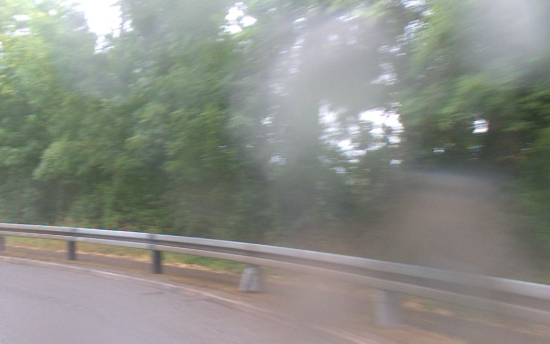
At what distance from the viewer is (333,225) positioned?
17201 millimetres

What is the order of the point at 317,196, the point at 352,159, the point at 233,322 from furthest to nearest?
the point at 352,159 → the point at 317,196 → the point at 233,322

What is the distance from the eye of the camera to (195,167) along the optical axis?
65.5 feet

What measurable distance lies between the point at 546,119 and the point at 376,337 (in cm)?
415

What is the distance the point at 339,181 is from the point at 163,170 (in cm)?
659

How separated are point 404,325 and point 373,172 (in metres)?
7.44

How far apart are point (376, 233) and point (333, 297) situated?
3.31m

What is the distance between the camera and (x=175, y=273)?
1622cm

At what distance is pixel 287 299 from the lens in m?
11.8

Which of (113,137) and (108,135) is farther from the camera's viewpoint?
(108,135)

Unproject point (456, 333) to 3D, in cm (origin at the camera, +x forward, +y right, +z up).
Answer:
(880, 191, -161)

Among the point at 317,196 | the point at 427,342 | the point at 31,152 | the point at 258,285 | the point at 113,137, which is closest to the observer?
the point at 427,342

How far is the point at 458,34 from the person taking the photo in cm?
953

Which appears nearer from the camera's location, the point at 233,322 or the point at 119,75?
the point at 233,322

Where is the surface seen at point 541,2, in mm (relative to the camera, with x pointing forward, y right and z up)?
(9384, 2919, 1767)

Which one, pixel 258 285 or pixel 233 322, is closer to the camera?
pixel 233 322

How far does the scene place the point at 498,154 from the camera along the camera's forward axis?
1263 centimetres

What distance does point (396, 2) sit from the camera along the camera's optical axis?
10744 millimetres

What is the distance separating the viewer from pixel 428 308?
1128cm

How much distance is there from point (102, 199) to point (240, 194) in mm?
4426

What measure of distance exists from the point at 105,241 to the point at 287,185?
4.21 meters

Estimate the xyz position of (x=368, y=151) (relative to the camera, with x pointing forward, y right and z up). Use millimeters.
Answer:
(16787, 1864, 382)

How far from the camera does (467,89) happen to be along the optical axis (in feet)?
30.2
